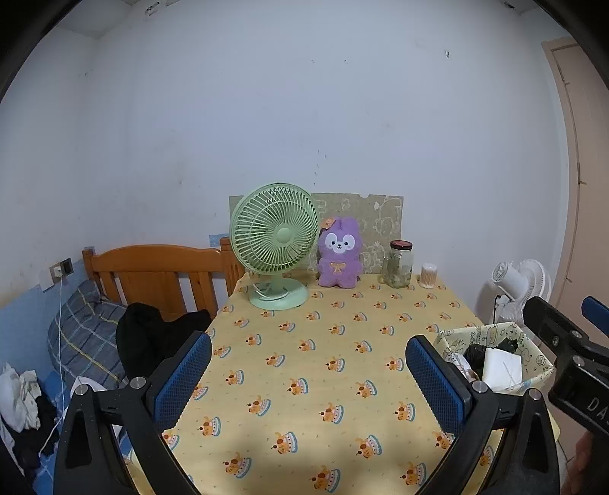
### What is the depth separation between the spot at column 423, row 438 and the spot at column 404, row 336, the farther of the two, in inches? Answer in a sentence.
The gap is 9.3 inches.

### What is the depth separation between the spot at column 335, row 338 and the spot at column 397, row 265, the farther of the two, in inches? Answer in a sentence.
The gap is 7.6 inches.

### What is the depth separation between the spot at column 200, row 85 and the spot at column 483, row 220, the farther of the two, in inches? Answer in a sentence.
The gap is 4.9 inches.

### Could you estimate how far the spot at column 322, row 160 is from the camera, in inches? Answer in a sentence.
It's about 27.4 inches away.

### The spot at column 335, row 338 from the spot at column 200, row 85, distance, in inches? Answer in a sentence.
It comes to 36.8 inches.

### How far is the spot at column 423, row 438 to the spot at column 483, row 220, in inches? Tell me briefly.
Roughly 32.6 inches in a straight line.

